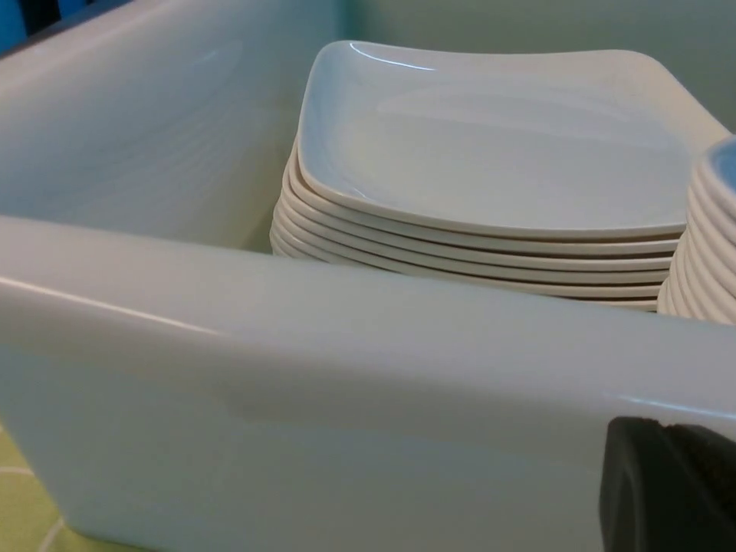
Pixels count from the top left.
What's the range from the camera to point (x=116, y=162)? I'd say 30 centimetres.
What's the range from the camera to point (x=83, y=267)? I'd say 17 centimetres.
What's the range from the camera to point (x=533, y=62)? I'd say 49 centimetres.
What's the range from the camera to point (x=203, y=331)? I'd say 15 centimetres.
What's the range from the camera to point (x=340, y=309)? I'd say 15 centimetres.
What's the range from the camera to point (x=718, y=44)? I'd say 51 centimetres.
